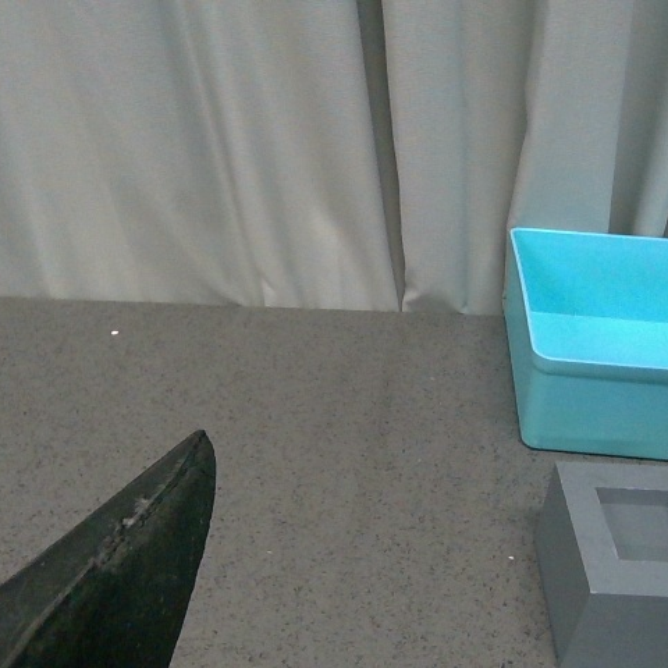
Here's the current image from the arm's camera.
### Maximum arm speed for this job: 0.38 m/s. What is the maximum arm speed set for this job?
The maximum arm speed is 0.38 m/s.

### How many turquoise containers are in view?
Just one.

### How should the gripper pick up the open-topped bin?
Grip one of its thin side walls at the rim and lift slowly, keeping it level.

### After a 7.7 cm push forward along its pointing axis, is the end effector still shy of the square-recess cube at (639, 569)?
yes

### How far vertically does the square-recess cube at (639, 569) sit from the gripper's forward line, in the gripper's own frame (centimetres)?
down 18.4 cm

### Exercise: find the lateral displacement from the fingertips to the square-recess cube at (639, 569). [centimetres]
right 12.4 cm

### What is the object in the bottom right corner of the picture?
It is a grey block with a rectangular recess in its top.

